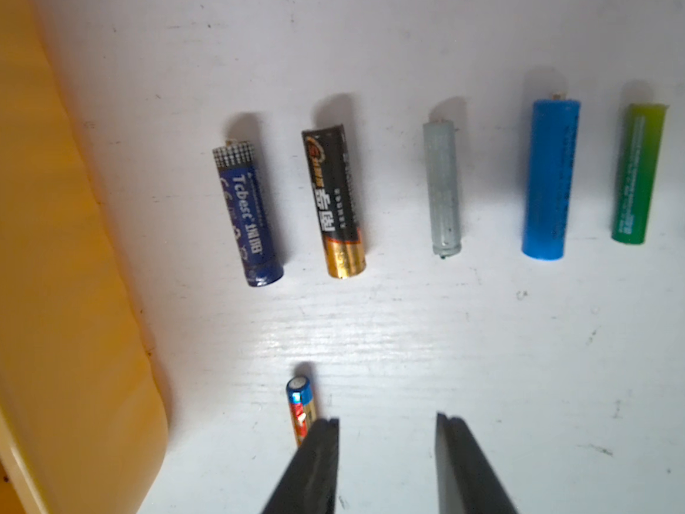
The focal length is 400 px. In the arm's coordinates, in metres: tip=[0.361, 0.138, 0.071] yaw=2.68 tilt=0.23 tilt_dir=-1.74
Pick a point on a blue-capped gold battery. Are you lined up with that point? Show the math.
Blue-capped gold battery: pixel (301, 400)
Spot straight below the gripper: (393, 314)
Gap right in the picture ≈ -0.035 m
Gap up in the picture ≈ -0.033 m
Picture right, in the arm's axes = (cos(yaw), sin(yaw)) = (cos(2.68), sin(2.68)) = (-0.895, 0.445)
Picture up, in the arm's axes = (-sin(yaw), cos(yaw)) = (-0.445, -0.895)
Move = gap right × picture right + gap up × picture up = -0.035 × (-0.895, 0.445) + (-0.033) × (-0.445, -0.895) = (0.046, 0.014) m
Target = tip + move = (0.361, 0.138) + (0.046, 0.014) = (0.407, 0.152) m
Distance to move = √(0.046² + 0.014²) = 0.048 m
Lined up (within 0.02 m)? 0.048 ≥ 0.02, so no
